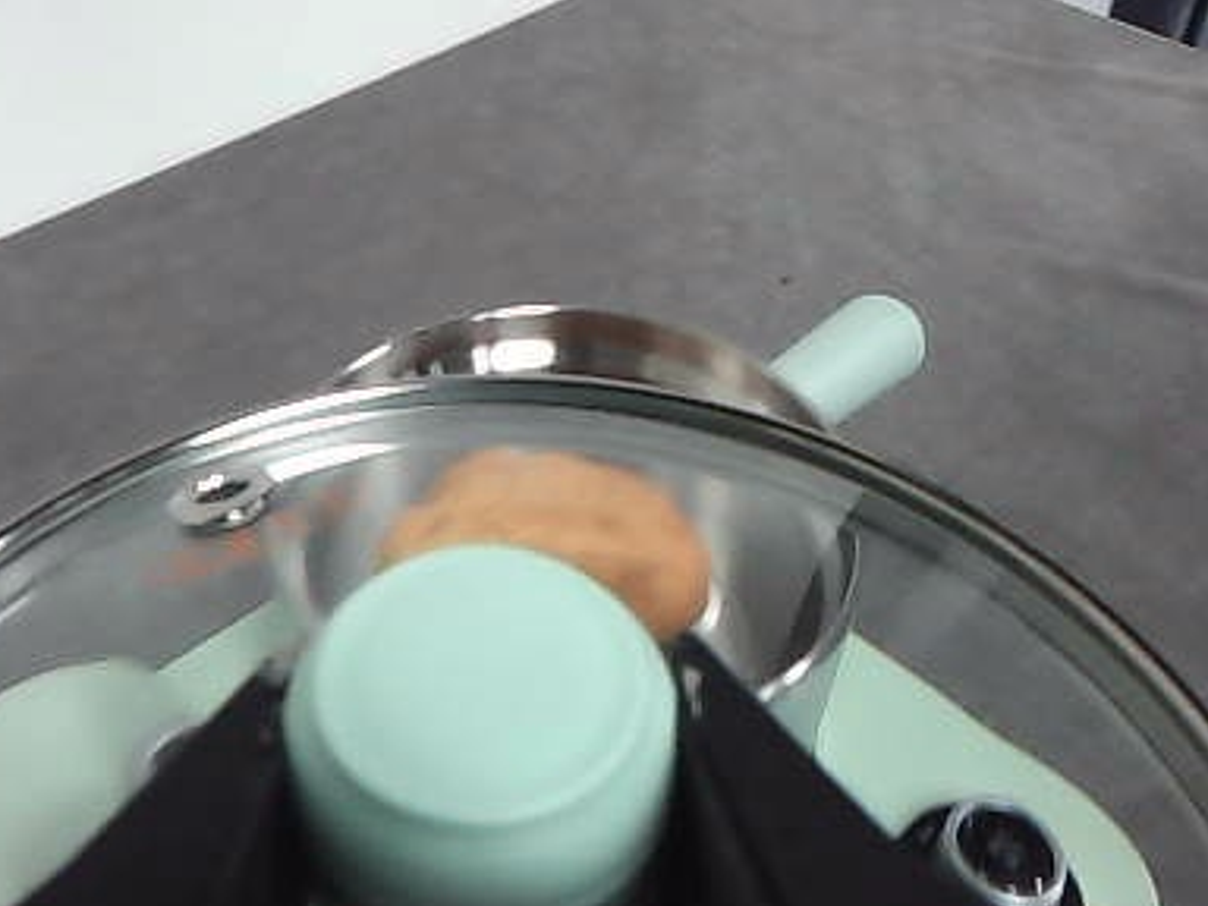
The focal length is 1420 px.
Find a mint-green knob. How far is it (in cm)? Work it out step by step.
Location: (482, 703)
Opposite edges: (287, 747), (671, 747)
Size in the image = 671 - 287 = 384 px
Physical size: about 2.8 cm
Distance from the camera = focal length * physical size / size in the image = 1420 * 2.8 / 384 = 10.4 cm
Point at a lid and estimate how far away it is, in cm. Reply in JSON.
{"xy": [36, 712], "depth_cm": 16.5}
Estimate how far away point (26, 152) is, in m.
0.704
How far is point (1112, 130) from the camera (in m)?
0.794
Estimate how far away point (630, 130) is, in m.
0.796
